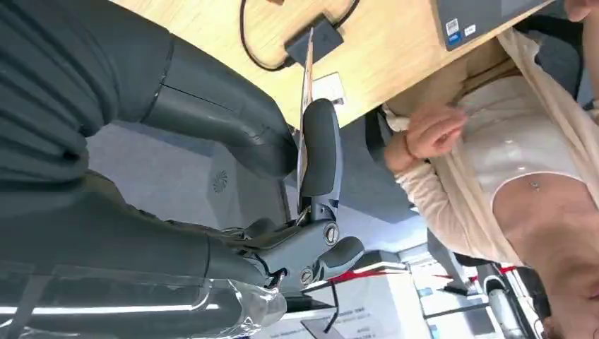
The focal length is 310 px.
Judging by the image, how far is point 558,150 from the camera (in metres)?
0.53

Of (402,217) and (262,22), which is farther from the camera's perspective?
(402,217)

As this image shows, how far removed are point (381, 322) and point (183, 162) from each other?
13.698 feet

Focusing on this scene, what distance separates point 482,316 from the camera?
4.67m

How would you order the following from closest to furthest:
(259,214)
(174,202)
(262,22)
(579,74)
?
(262,22) < (579,74) < (259,214) < (174,202)

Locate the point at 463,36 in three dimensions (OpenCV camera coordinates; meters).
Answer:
(0.254, -0.210, 0.470)

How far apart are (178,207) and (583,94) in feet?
8.09

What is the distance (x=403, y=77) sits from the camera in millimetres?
548

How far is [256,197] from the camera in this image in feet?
3.94

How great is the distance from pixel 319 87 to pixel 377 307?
5.03m

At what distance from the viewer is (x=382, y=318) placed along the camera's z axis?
4750 mm

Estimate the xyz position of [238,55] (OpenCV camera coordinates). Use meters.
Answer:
(-0.089, -0.169, 0.442)

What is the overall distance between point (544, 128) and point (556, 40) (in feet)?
1.26

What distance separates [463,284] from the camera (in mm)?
3069

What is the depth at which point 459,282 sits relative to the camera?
10.131ft

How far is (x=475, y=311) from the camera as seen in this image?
474.7 centimetres

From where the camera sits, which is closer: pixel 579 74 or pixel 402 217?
pixel 579 74
